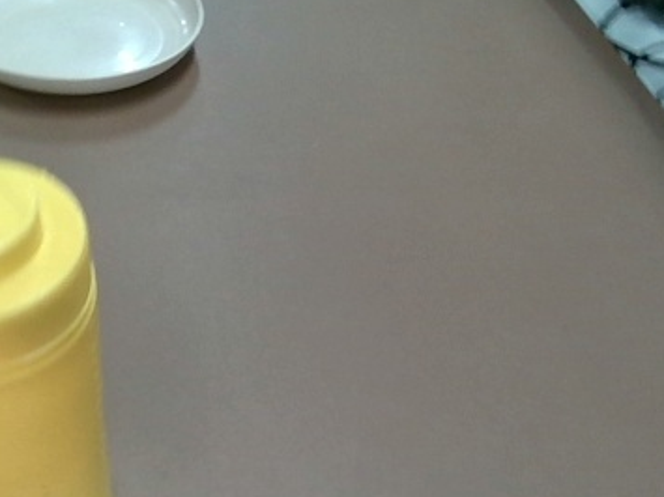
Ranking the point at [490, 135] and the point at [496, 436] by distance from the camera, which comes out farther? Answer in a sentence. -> The point at [490, 135] is the farther one.
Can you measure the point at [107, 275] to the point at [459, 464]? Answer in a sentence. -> The distance is about 0.208 metres.
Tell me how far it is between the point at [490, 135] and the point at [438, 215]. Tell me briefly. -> Roughly 0.109 metres in a straight line.
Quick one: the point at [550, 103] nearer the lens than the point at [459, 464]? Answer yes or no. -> no
